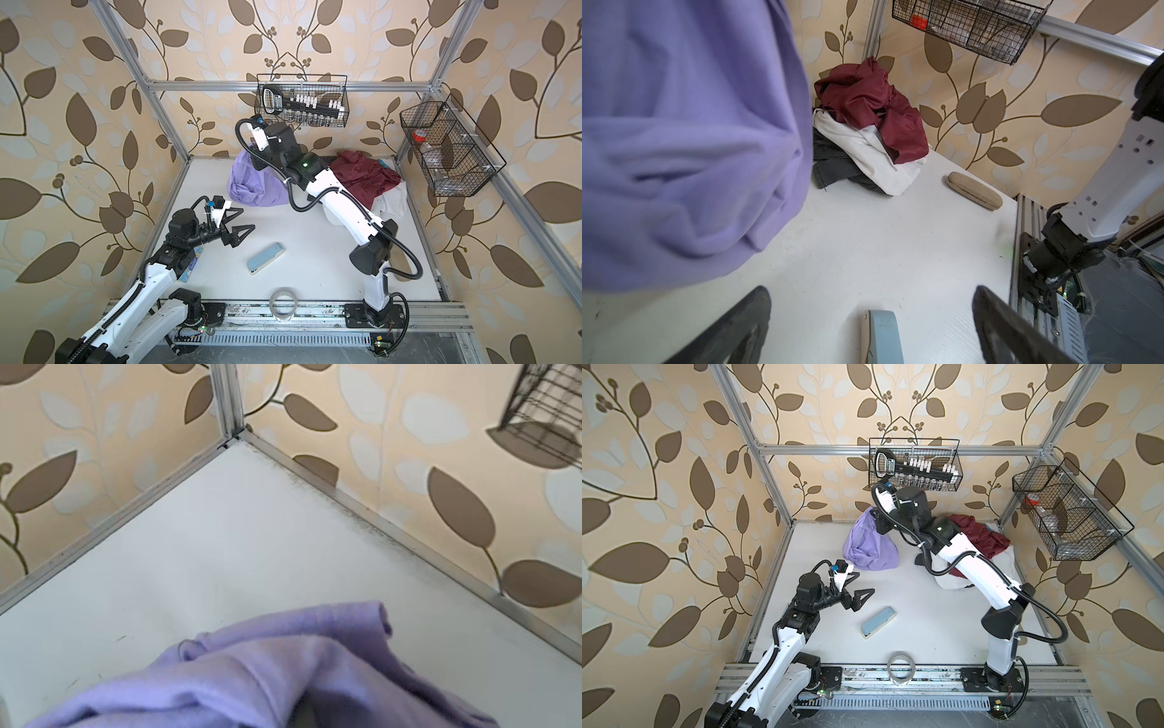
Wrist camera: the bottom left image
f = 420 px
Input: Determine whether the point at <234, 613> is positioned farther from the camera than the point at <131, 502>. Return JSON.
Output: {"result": false}
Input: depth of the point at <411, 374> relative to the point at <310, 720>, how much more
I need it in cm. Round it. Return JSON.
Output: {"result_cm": 37}
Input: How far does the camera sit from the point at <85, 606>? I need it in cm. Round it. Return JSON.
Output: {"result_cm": 57}
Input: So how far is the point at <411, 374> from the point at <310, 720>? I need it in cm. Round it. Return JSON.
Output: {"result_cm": 44}
